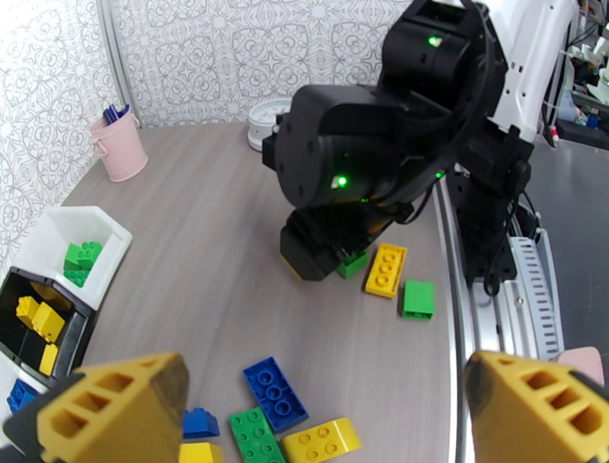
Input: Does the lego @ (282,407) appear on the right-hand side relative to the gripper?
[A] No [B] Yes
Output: [A] No
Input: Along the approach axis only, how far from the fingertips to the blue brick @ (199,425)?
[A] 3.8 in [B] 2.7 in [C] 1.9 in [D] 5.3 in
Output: [C] 1.9 in
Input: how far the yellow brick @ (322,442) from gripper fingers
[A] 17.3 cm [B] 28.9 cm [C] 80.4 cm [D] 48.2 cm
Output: [A] 17.3 cm
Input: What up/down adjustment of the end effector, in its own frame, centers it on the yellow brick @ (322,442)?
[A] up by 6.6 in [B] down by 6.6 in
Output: [B] down by 6.6 in
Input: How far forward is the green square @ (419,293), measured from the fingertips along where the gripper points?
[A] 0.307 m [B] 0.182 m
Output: [B] 0.182 m
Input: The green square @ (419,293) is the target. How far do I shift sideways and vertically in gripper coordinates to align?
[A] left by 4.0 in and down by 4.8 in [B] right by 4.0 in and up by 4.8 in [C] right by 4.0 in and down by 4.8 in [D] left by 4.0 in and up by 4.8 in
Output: [C] right by 4.0 in and down by 4.8 in
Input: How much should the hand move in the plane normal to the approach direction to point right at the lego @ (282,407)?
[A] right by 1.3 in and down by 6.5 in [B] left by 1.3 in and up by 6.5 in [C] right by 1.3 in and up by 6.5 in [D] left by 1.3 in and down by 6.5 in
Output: [D] left by 1.3 in and down by 6.5 in
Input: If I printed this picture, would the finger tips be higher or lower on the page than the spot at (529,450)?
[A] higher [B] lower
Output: [A] higher
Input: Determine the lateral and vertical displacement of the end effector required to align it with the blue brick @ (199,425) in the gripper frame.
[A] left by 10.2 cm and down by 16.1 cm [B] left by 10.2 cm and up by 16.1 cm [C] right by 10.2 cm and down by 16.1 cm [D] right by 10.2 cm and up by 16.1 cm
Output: [A] left by 10.2 cm and down by 16.1 cm
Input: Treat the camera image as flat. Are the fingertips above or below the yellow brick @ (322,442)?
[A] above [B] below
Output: [A] above
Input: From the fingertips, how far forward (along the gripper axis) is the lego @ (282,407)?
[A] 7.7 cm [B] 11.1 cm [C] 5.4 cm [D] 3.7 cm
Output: [A] 7.7 cm
